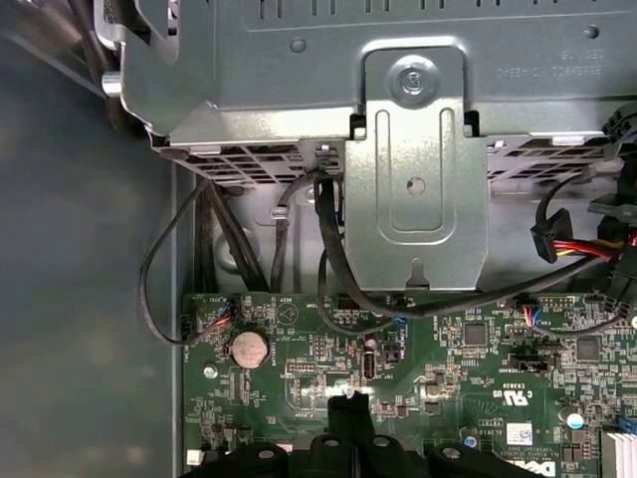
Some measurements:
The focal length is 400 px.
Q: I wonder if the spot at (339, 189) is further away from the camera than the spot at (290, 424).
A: No.
